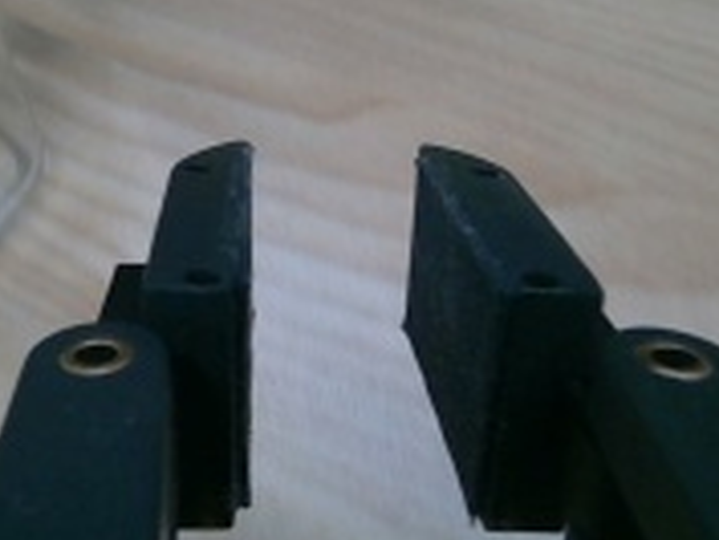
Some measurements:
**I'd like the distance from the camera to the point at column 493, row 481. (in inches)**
3.4

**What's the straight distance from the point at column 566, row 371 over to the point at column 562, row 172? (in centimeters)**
11.9

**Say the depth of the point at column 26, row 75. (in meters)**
0.212

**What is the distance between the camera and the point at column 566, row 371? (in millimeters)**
80

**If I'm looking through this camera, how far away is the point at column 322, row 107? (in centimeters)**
20.4

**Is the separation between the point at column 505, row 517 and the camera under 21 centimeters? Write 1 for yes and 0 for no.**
1

